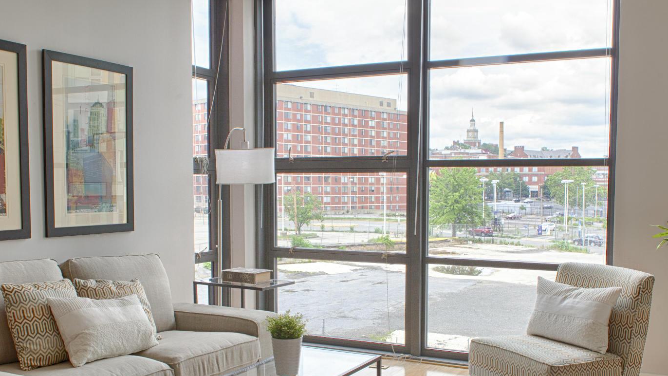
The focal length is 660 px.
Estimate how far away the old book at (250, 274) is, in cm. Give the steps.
Edge pixels: (221, 274), (271, 277)
Actual span ≈ 33.9 cm
Span in pixels = √((271 - 221)² + (277 - 274)²) = 50 px
Distance from the camera = focal length × actual span / span in pixels = 660 × 33.9 / 50 = 447.5 cm
